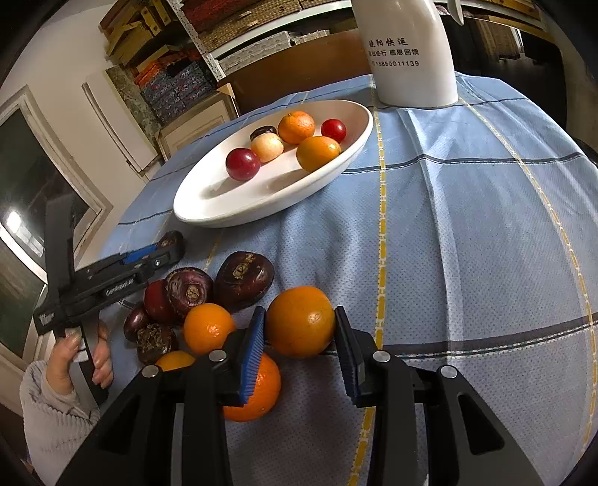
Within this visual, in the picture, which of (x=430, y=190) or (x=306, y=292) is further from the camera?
(x=430, y=190)

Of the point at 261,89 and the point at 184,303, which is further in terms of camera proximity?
the point at 261,89

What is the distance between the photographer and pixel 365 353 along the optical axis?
0.078 meters

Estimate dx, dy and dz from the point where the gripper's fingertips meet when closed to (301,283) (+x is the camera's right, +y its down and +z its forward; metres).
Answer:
(-0.001, -0.017, 0.027)

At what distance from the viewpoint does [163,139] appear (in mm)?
1177

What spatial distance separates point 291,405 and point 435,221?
0.495ft

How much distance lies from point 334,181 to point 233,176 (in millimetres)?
119

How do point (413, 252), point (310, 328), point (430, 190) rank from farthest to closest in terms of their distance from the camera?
point (430, 190)
point (413, 252)
point (310, 328)

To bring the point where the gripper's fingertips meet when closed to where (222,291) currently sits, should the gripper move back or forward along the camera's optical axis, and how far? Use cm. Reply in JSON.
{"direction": "forward", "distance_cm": 2.4}

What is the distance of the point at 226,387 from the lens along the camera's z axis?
0.063 metres

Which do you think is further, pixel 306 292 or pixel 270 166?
pixel 270 166

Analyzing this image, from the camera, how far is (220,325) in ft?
0.428

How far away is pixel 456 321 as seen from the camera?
101 millimetres

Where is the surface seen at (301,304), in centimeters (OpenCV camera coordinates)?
(0.0, 2.3, 10.8)

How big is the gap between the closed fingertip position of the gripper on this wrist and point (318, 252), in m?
0.055

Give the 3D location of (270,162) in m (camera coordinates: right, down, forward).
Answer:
(-0.037, -0.116, 0.270)

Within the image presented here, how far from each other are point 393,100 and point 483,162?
0.622ft

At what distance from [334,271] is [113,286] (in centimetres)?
17.9

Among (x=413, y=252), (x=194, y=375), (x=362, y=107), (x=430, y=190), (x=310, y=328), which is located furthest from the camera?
(x=362, y=107)

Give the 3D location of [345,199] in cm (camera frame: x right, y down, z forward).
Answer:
(3.8, -4.6, 18.7)

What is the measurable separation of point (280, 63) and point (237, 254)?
112.7cm

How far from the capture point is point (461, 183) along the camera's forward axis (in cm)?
15.1

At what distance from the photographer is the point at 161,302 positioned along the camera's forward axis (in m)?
0.157

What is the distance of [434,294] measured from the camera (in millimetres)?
116

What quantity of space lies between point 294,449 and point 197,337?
0.087 meters

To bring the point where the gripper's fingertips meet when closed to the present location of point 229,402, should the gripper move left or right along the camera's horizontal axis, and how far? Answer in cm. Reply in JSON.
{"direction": "left", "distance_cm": 2.4}

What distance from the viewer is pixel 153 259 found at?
0.627 feet
